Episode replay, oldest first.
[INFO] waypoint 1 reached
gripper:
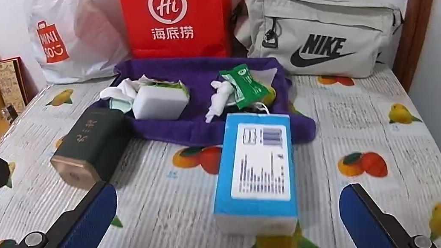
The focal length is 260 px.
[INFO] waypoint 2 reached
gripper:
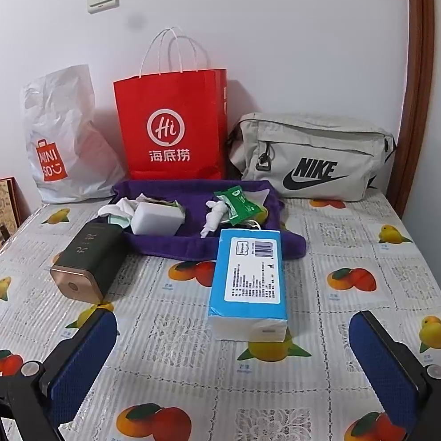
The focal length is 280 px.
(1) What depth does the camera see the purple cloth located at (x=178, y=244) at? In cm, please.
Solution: 42.5cm.
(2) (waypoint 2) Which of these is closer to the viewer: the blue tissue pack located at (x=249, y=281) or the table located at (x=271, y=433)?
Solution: The table.
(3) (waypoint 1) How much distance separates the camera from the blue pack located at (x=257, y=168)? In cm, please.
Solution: 29.4cm.
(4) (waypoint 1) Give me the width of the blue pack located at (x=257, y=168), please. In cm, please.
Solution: 8.7cm.
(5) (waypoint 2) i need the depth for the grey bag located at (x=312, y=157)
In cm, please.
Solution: 54.0cm.
